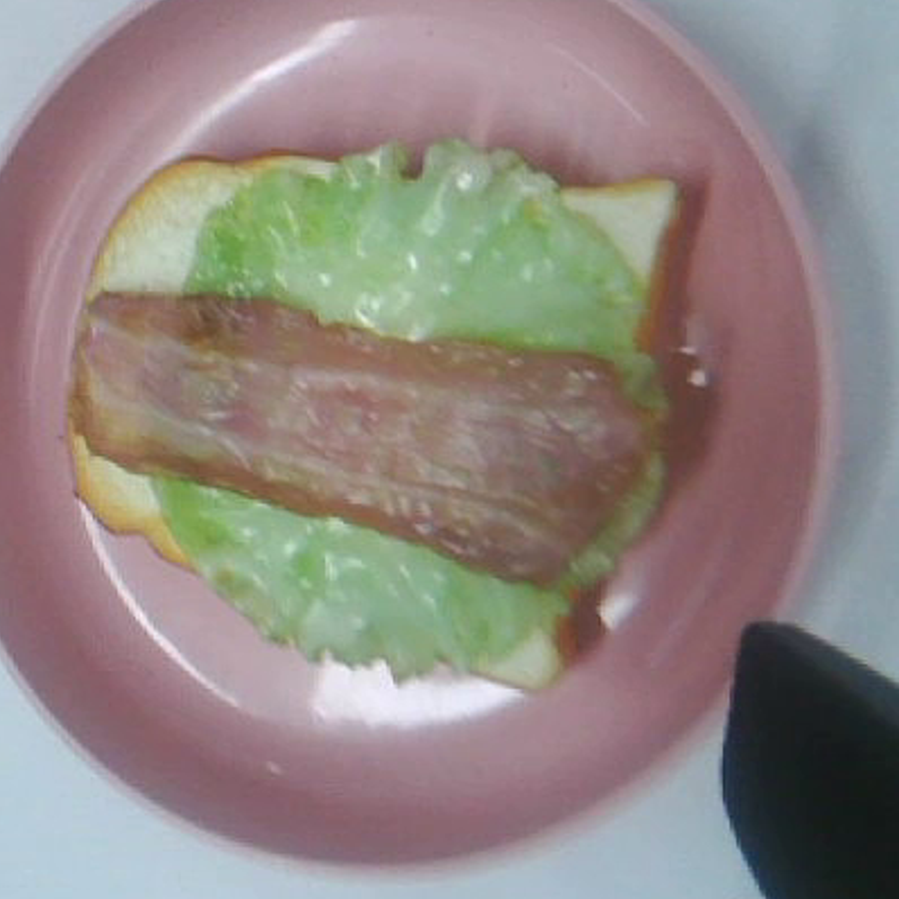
Measured against the bacon, does the bread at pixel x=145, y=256 sit left or right in the frame?
[A] left [B] right
Answer: A
If the robot picked up the bread, would it need to carry it left or right to reach the plate at pixel x=326, y=44?
[A] left [B] right
Answer: B
To reach the bread, which vertical direction in the picture must the bacon travel?
[A] up [B] down
Answer: A
